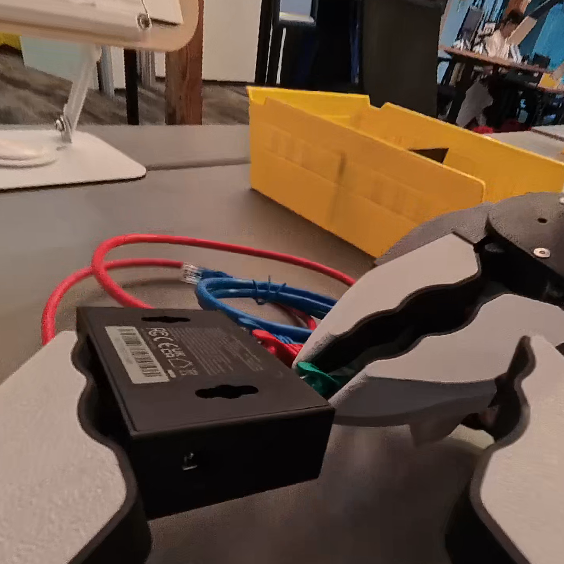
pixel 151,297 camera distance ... 306 mm
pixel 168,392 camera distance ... 104 mm
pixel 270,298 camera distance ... 303 mm
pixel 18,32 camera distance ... 380 mm
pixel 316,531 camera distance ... 170 mm
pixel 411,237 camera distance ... 183 mm
